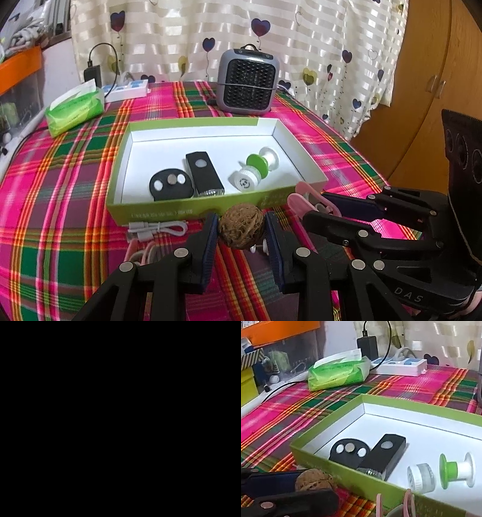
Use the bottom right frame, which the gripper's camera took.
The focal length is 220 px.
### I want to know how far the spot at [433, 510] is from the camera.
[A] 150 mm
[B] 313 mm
[A] 150 mm

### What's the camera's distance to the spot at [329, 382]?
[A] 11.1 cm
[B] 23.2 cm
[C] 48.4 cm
[C] 48.4 cm

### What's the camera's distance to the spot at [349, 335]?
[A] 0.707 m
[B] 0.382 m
[A] 0.707 m

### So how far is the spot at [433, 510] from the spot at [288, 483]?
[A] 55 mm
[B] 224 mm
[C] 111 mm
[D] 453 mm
[C] 111 mm

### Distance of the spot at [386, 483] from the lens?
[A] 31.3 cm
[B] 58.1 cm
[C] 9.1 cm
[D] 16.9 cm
[D] 16.9 cm

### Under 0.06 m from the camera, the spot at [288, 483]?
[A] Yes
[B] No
[B] No

